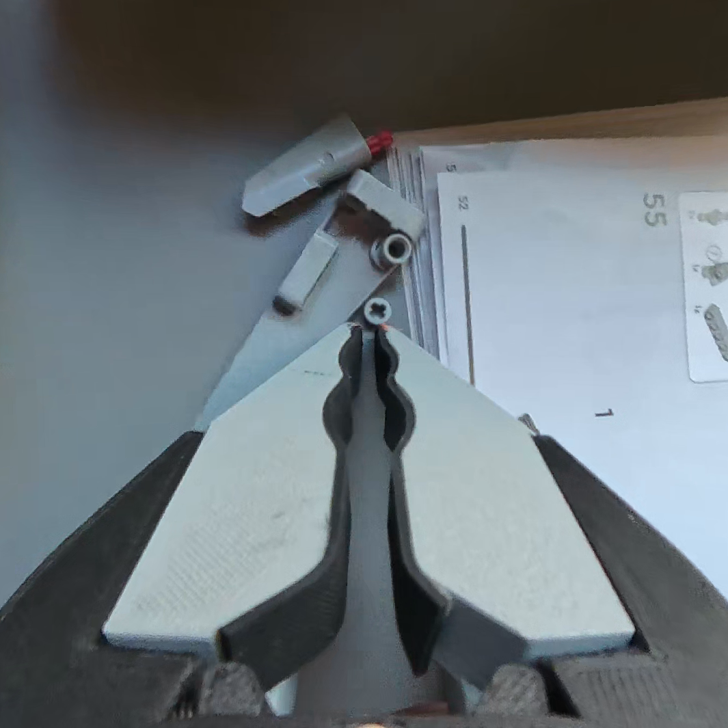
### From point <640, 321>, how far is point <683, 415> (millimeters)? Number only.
28

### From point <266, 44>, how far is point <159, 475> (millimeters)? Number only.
133

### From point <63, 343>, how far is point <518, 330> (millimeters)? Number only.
125

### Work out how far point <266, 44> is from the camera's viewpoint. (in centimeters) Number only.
16.2

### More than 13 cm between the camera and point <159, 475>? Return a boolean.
false

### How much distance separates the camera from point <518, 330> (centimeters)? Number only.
15.1

